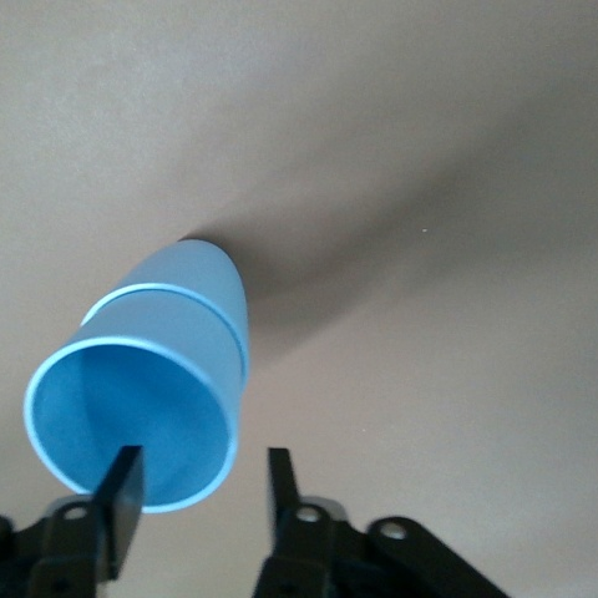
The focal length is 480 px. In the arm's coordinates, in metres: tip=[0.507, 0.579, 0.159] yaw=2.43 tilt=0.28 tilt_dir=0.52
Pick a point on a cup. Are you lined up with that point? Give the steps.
Cup: pixel (152, 370)
Spot straight below the gripper: (211, 462)
Offset right in the image ≈ -0.037 m
Offset up in the image ≈ 0.000 m
Image right, in the arm's axes = (cos(yaw), sin(yaw)) = (cos(2.43), sin(2.43)) = (-0.757, 0.653)
Image up, in the arm's axes = (-sin(yaw), cos(yaw)) = (-0.653, -0.757)
Move = offset right × image right + offset up × image up = -0.037 × (-0.757, 0.653) + 0.000 × (-0.653, -0.757) = (0.028, -0.024) m
New position = tip + move = (0.507, 0.579) + (0.028, -0.024) = (0.535, 0.555) m
Length of the move = √(0.028² + (-0.024)²) = 0.037 m
Lined up (within 0.02 m)? 0.037 ≥ 0.02, so no
